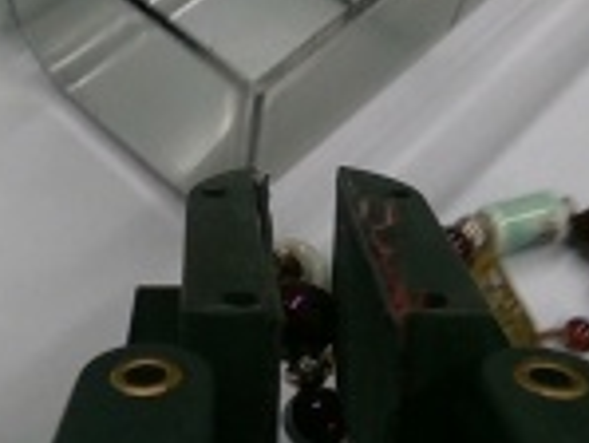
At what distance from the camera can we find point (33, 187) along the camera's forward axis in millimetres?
240

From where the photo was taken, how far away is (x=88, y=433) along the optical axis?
65 mm

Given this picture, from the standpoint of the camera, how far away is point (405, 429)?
8.1 cm

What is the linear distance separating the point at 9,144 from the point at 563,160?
17.1 centimetres

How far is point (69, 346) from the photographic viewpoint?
21.9 cm

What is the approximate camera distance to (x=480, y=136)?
0.279 meters

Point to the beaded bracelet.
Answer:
(563, 286)

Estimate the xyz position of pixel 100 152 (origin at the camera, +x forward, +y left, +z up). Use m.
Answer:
(0.248, 0.057, 0.020)

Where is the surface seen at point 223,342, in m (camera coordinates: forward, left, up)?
(0.081, 0.007, -0.011)

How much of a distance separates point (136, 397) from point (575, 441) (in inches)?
1.33

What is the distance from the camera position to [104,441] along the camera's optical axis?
0.064m

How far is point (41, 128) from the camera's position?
0.818 feet

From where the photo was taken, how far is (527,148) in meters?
0.280

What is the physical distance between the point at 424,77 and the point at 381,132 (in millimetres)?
28
